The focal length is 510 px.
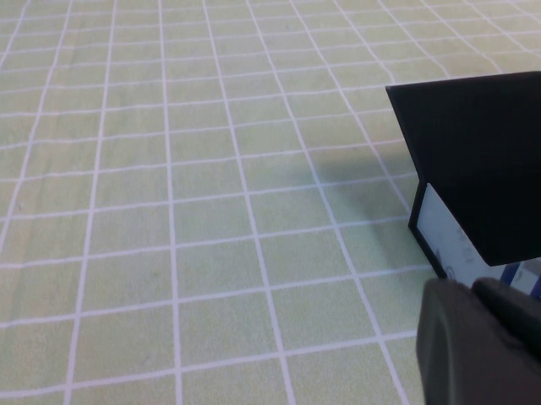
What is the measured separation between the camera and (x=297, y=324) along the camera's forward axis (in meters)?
0.274

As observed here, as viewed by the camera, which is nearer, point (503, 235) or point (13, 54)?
point (503, 235)

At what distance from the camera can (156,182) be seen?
0.363 m

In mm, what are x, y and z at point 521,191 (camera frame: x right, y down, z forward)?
(138, -10, 281)

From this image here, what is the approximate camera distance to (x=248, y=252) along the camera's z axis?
0.313 m

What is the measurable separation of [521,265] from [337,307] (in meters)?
0.095

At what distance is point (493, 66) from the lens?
471mm

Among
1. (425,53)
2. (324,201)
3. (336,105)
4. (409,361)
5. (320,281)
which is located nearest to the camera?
(409,361)

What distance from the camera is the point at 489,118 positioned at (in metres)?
0.288

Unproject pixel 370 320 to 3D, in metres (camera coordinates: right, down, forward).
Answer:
(0.056, 0.060, 0.275)

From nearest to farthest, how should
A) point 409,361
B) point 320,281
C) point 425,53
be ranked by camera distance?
point 409,361
point 320,281
point 425,53

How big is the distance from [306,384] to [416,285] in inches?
3.47

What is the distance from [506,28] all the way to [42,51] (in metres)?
0.473

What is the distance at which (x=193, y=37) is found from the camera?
53.4 centimetres

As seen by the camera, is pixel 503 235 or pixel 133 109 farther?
pixel 133 109

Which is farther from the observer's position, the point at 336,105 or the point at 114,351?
the point at 336,105

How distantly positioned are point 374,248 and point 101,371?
16.8 centimetres

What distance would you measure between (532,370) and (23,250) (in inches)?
12.13

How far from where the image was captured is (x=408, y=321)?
0.273m

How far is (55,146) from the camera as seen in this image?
398mm

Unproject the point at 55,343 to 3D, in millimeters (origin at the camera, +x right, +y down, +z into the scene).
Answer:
(-111, 70, 269)

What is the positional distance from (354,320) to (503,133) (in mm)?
133

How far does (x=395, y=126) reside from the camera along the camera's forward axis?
0.406m
